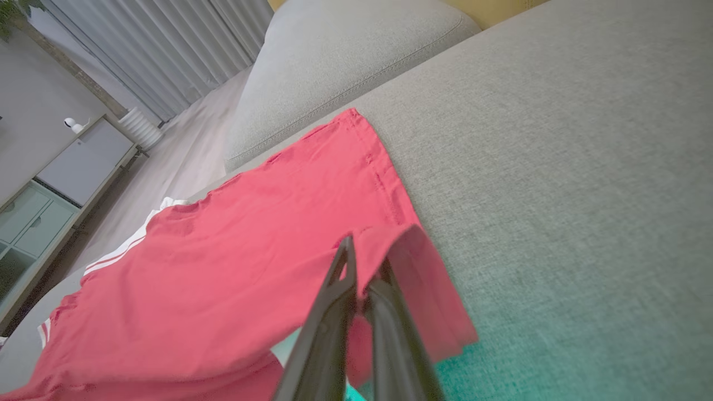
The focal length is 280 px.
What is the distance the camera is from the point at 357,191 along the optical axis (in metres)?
0.19

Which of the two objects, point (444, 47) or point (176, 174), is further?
point (176, 174)

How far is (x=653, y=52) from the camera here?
0.17 m

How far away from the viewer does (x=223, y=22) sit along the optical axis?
9.520ft

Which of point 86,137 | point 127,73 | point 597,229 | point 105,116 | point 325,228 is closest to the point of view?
point 597,229

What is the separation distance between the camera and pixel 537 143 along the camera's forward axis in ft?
0.53

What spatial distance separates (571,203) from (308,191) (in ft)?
0.55

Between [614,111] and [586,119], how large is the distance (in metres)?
0.01

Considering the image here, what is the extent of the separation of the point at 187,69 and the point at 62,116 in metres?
1.36

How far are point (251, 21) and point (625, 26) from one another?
3668mm

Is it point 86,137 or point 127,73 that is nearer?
point 86,137

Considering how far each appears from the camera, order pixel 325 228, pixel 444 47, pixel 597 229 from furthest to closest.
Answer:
pixel 444 47, pixel 325 228, pixel 597 229

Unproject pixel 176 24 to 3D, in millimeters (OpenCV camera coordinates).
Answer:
(-1934, -2130, 2848)

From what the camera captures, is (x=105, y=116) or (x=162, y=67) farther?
(x=162, y=67)

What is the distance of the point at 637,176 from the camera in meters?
0.12

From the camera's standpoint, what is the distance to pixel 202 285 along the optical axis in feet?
0.66

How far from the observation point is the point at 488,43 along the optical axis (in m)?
0.27

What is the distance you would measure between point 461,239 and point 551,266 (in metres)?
0.04

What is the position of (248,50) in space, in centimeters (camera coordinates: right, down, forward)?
(-124.5, -198.8, 311.6)

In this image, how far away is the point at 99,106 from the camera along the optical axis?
269.1 centimetres

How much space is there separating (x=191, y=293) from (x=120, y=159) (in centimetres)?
293.3

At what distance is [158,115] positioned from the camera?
135.75 inches

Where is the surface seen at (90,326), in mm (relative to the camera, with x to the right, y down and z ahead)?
(-229, 90, 226)
